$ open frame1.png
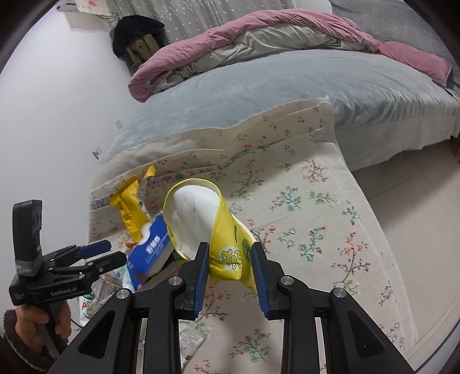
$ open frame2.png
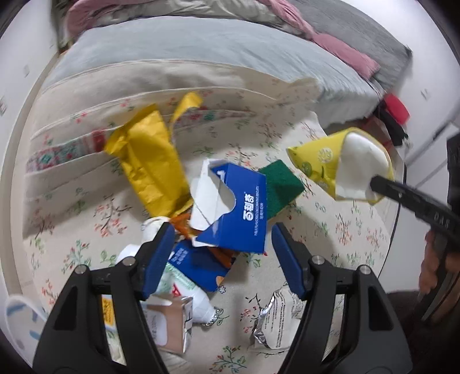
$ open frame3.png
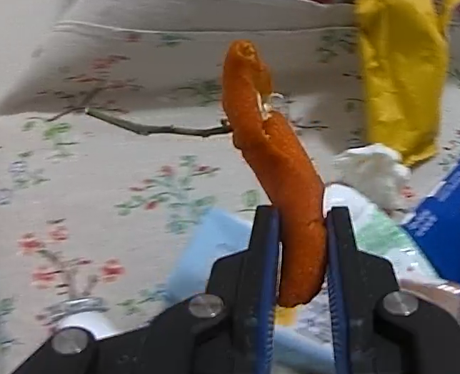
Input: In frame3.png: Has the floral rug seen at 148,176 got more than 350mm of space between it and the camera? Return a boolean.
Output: False
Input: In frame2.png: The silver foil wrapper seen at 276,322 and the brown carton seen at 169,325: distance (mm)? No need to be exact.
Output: Approx. 122mm
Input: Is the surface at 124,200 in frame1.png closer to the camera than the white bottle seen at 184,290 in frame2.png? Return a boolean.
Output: False
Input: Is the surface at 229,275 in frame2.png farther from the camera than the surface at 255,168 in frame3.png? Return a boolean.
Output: True
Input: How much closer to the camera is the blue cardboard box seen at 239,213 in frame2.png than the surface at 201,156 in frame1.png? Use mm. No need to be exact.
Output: 123mm
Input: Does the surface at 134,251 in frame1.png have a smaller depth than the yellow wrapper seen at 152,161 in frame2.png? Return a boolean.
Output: False
